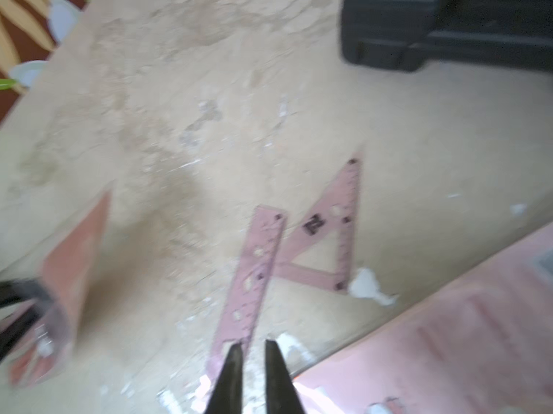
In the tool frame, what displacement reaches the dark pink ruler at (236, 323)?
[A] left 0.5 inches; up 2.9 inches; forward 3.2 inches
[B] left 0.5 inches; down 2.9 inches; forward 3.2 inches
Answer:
[B] left 0.5 inches; down 2.9 inches; forward 3.2 inches
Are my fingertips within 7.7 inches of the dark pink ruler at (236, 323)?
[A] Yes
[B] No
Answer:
[A] Yes
